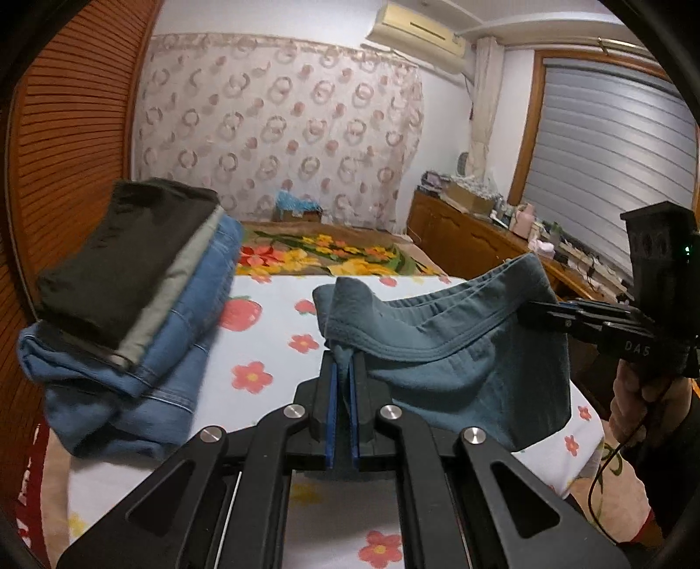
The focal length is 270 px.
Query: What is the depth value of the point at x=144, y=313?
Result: approx. 7.0 inches
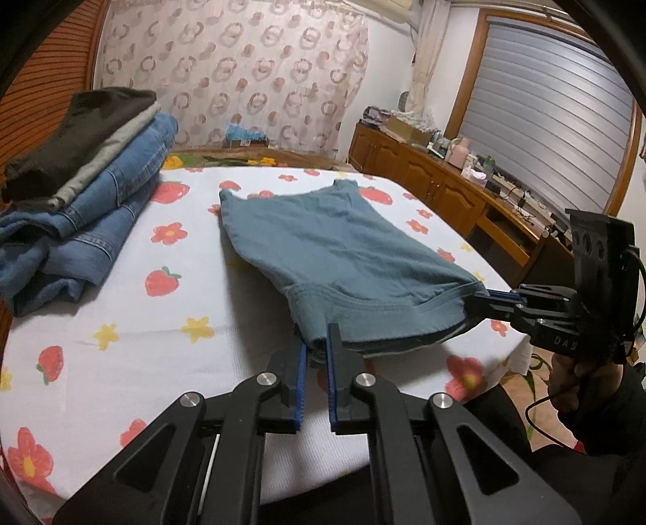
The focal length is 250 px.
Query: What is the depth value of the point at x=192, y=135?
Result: approx. 64.8 inches
